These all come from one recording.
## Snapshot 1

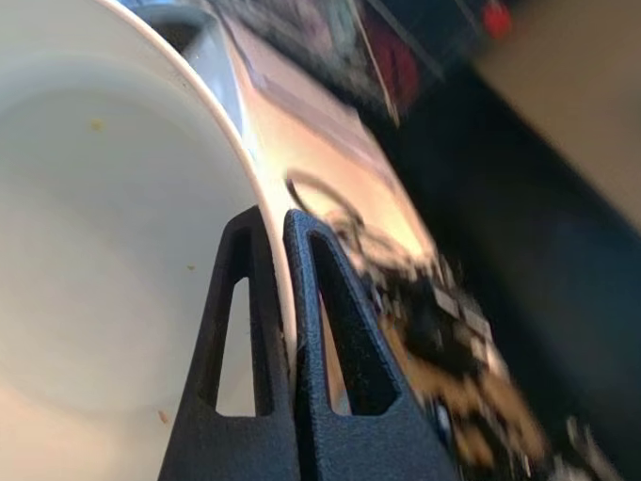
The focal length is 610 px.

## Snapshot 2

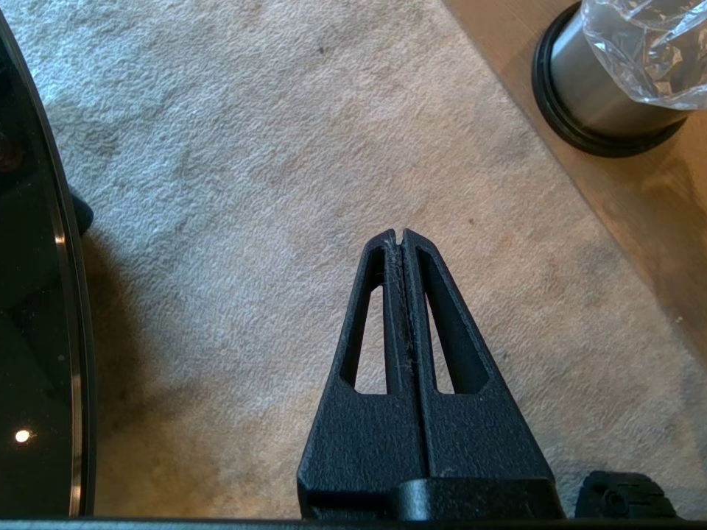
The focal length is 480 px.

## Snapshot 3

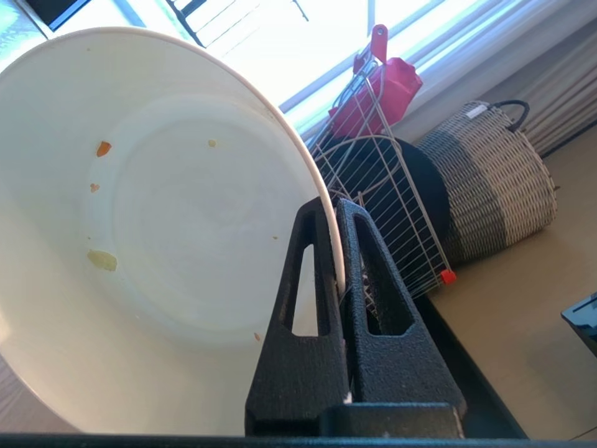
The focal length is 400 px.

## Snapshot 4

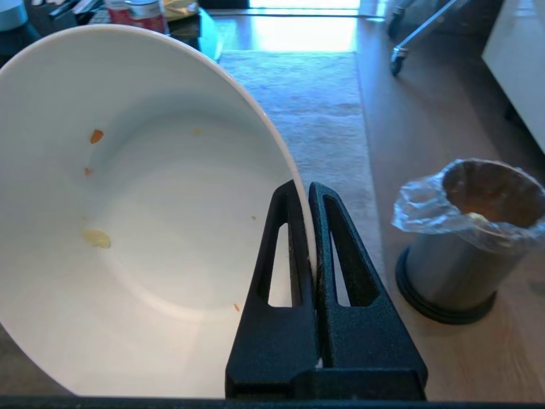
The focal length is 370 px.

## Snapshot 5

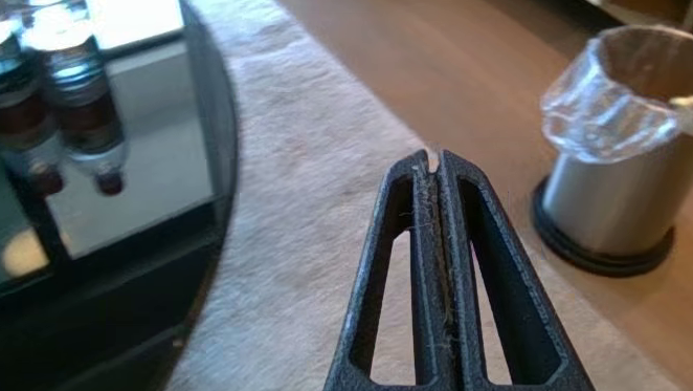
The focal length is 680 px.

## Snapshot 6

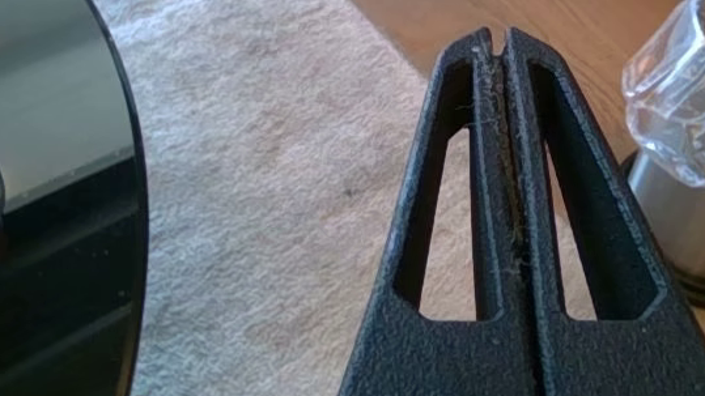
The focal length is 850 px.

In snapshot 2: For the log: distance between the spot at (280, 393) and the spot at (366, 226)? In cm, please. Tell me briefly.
Roughly 25.1 cm in a straight line.
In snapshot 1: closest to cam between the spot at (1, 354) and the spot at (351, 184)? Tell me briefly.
Looks like the spot at (1, 354).
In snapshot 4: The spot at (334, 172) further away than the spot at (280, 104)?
no
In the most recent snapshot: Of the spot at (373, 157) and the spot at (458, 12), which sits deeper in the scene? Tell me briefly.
The spot at (458, 12) is more distant.
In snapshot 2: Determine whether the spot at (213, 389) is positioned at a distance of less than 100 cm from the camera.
yes
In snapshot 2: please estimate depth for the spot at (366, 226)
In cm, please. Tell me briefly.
Estimated at 65.6 cm.
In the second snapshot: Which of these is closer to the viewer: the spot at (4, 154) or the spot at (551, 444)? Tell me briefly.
Going with the spot at (4, 154).
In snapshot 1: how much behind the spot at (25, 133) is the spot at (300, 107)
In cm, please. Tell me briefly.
86.7 cm more distance.
